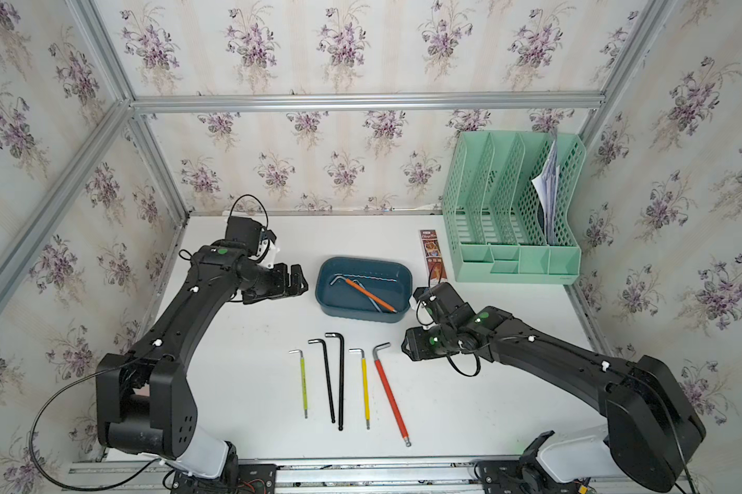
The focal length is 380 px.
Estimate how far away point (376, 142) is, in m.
1.09
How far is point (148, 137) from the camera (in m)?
1.02
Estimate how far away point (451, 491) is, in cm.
74.3
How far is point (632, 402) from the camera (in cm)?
42.2
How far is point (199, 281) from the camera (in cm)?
55.3
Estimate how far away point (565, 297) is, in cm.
103.8
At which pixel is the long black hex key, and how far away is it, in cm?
(342, 337), 94.5 cm
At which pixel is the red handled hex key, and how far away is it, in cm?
(391, 402), 84.8 cm
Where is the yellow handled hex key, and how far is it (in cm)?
(364, 368), 90.2 cm
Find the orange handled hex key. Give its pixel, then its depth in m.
(349, 280), 1.050 m
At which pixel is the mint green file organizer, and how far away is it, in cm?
(513, 209), 124.2 cm
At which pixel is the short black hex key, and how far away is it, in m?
(321, 341), 0.945 m
